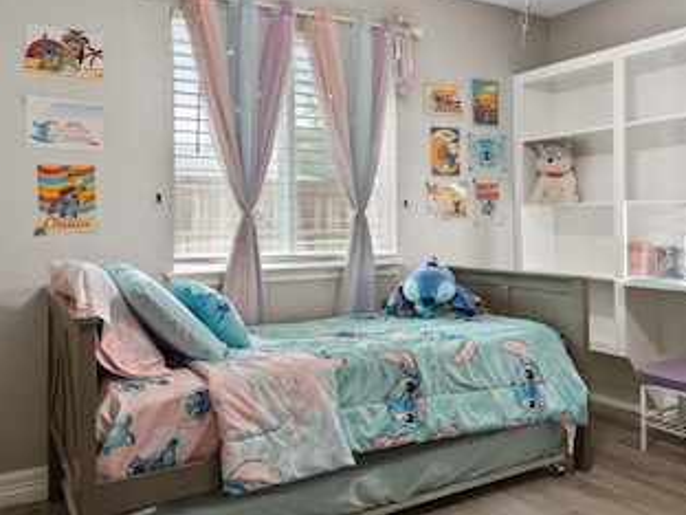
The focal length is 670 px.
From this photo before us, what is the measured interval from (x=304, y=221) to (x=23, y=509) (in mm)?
1689

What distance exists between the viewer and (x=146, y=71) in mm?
3070

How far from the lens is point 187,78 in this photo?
3167mm

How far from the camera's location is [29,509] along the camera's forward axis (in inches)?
114

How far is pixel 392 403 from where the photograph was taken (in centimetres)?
245

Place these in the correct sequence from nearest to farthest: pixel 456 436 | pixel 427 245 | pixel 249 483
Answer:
1. pixel 249 483
2. pixel 456 436
3. pixel 427 245

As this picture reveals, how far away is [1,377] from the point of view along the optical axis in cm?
289

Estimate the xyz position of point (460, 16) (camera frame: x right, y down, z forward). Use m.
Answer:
(0.71, -1.45, 3.88)

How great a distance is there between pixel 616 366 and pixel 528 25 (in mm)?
2228

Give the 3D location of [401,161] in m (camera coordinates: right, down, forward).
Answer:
(0.34, -0.54, 3.73)

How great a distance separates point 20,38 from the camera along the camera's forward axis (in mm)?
2832

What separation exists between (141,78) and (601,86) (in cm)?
260

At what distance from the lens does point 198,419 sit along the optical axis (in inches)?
83.9

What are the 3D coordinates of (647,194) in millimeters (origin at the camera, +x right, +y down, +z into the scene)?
(1742, -357, 3626)

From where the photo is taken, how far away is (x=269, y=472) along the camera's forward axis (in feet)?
7.08

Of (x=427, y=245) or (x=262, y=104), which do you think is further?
(x=427, y=245)

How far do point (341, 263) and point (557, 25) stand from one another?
2219 millimetres

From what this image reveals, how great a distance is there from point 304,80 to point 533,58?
1680 millimetres

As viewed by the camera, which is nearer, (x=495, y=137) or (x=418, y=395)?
(x=418, y=395)

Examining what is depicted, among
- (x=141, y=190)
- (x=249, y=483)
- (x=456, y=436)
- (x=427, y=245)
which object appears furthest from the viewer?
(x=427, y=245)

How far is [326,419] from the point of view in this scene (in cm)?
228

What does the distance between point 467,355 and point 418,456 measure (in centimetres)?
43
